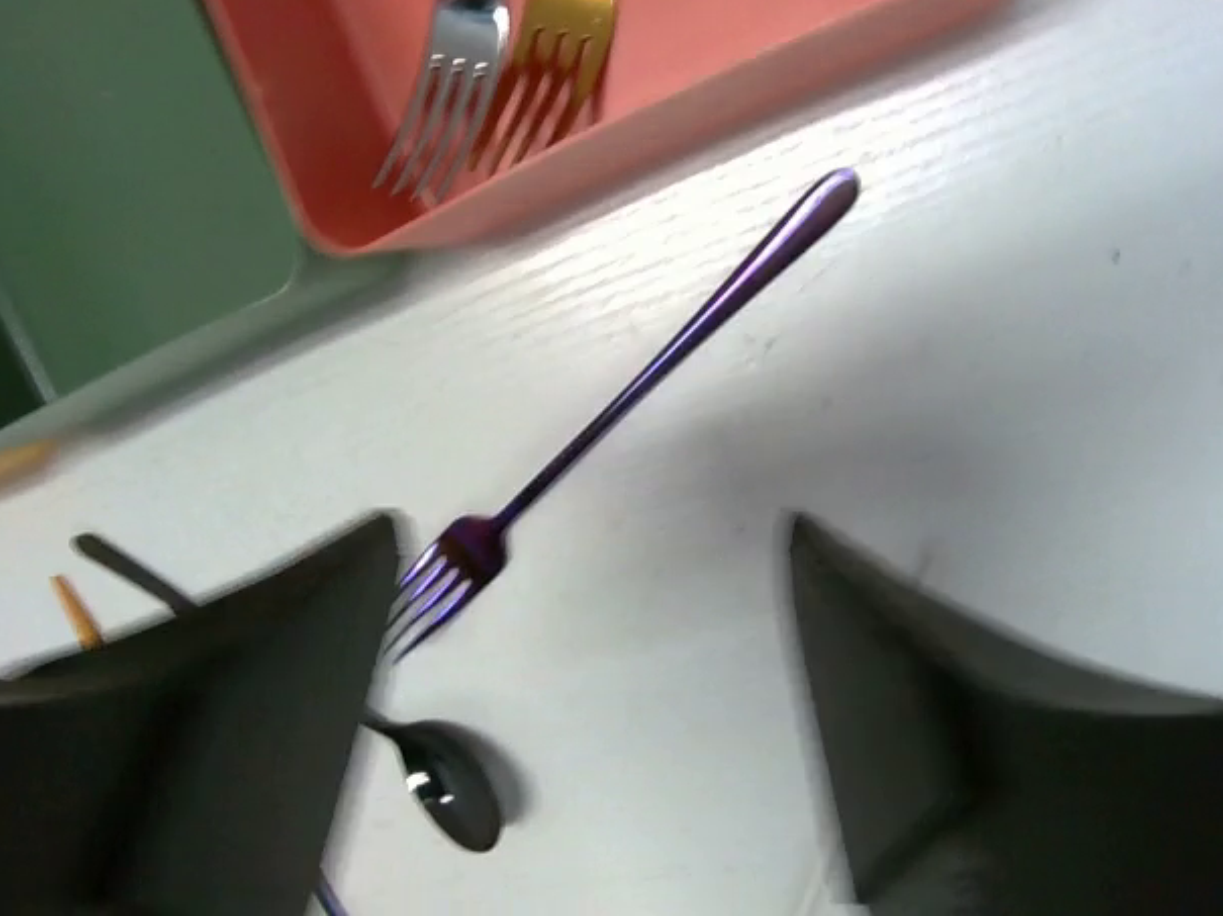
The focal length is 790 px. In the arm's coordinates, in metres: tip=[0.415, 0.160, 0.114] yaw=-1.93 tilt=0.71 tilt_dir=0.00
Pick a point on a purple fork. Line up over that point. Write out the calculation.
Purple fork: pixel (645, 375)
Where the gripper would land: (703, 425)
Error right in the image ≈ -0.018 m
Error up in the image ≈ 0.015 m
Image right, in the arm's axes = (cos(yaw), sin(yaw)) = (cos(-1.93), sin(-1.93)) = (-0.352, -0.936)
Image up, in the arm's axes = (-sin(yaw), cos(yaw)) = (0.936, -0.352)
Move = error right × image right + error up × image up = -0.018 × (-0.352, -0.936) + 0.015 × (0.936, -0.352) = (0.020, 0.012) m
New position = tip + move = (0.415, 0.160) + (0.020, 0.012) = (0.435, 0.172) m
Distance to move = √(0.020² + 0.012²) = 0.023 m
Lined up to begin with (within 0.02 m)? 0.023 ≥ 0.02, so no
